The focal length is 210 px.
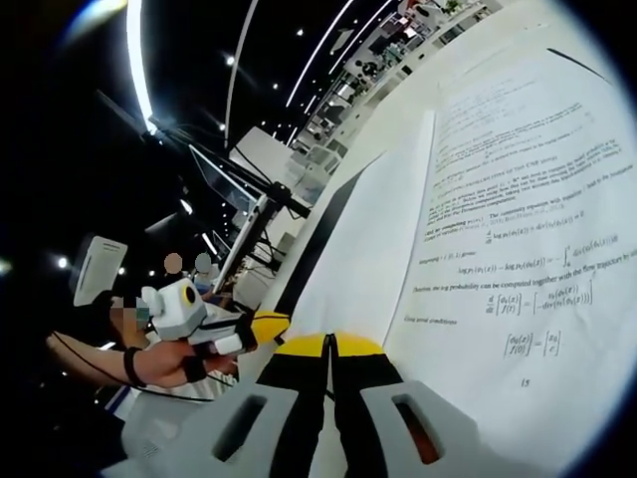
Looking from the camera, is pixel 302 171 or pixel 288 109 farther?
pixel 288 109

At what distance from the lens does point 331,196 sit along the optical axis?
0.477 metres

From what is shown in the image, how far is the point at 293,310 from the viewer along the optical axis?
0.269 m

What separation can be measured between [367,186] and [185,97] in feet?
11.338

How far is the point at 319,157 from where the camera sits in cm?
315.2

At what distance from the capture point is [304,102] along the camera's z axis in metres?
4.673

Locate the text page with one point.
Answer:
(518, 240)

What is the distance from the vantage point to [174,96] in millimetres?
1808

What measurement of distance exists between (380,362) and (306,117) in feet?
19.347

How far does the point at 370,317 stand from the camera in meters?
0.123

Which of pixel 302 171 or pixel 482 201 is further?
pixel 302 171

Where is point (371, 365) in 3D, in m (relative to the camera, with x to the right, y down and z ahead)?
(0.019, 0.051, 0.077)

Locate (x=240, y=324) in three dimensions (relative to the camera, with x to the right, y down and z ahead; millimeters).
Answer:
(-108, 100, 234)

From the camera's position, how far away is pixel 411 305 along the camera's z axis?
0.098 meters

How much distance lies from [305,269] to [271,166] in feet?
14.247

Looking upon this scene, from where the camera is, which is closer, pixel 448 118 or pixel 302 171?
pixel 448 118

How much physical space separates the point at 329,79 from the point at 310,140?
1.960 metres

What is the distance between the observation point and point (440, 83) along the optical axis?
0.268 m
